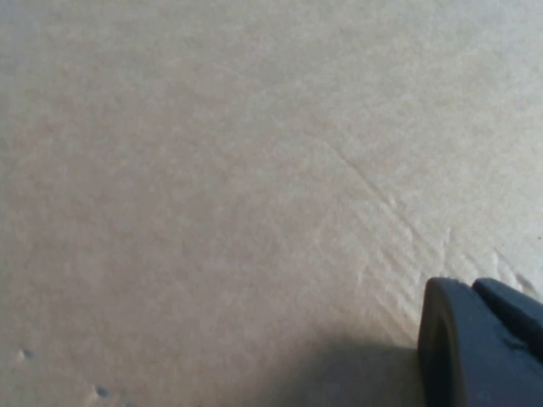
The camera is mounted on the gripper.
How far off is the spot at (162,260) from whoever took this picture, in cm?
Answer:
11.3 cm
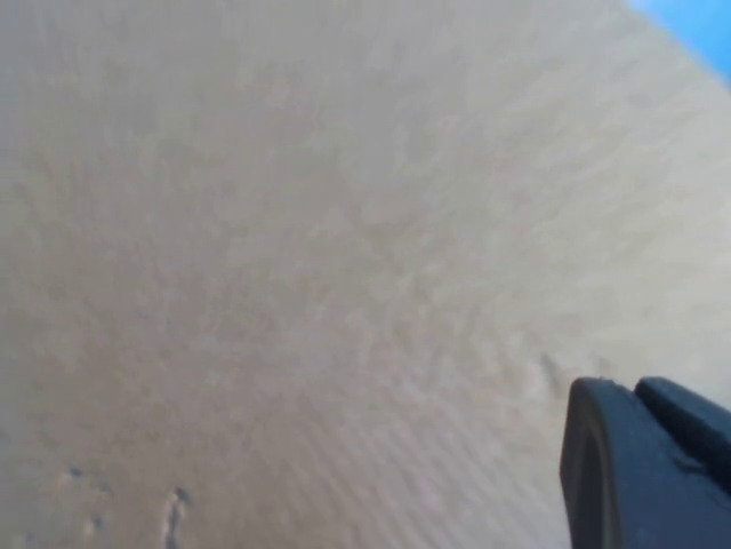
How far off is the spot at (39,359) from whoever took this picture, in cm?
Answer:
13.4 cm
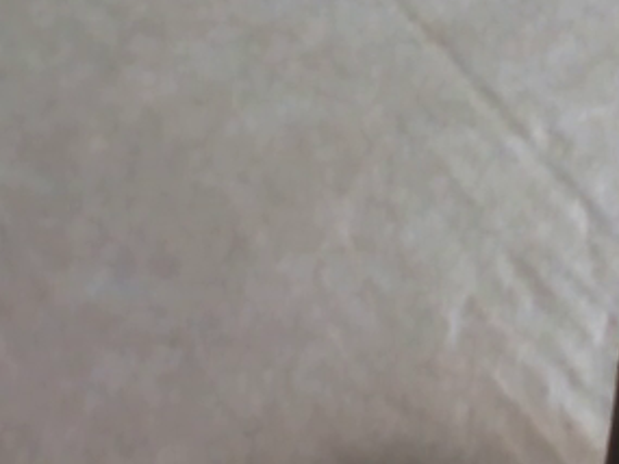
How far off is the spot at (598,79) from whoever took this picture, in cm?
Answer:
14.0 cm
